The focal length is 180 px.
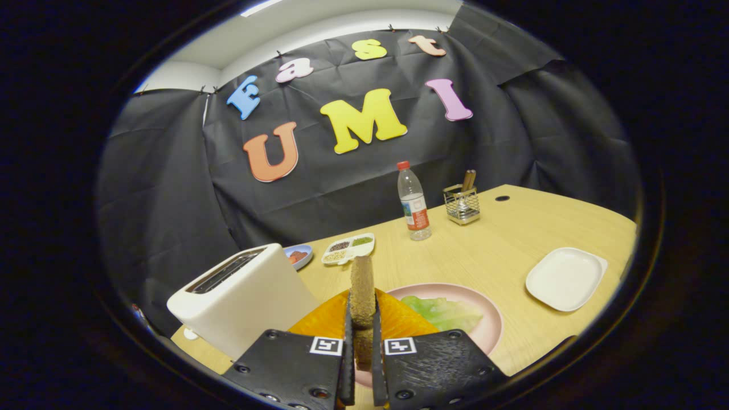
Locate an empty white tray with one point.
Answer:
(565, 279)

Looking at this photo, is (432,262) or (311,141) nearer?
(432,262)

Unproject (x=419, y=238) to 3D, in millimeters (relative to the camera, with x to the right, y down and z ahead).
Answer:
(135, 96, 482)

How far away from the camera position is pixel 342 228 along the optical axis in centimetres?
86.7

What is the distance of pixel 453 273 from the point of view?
11.46 inches

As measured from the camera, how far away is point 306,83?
0.734m

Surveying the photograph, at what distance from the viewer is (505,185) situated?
727mm

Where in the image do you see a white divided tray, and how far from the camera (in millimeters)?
(348,249), 530 millimeters

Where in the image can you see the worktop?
[484, 251]

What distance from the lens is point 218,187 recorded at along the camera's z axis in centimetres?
74.0

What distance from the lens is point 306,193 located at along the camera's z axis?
83.7 cm

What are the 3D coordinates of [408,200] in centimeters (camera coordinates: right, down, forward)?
(9.8, -2.1, 46.2)

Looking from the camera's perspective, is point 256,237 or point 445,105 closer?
point 445,105

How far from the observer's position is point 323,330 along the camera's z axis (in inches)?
2.90

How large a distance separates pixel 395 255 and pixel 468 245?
0.595 ft

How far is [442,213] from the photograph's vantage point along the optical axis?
0.644 meters

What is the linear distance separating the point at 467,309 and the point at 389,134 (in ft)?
2.748

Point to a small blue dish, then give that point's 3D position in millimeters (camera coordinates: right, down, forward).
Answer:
(299, 255), at (-232, 178, 553)

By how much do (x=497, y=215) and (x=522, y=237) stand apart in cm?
17.4

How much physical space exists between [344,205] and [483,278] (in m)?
0.701

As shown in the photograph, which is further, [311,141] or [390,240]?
[311,141]

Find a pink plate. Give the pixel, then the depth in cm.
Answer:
(484, 319), 14.2 cm

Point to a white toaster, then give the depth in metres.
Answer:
(244, 299), 0.131 metres
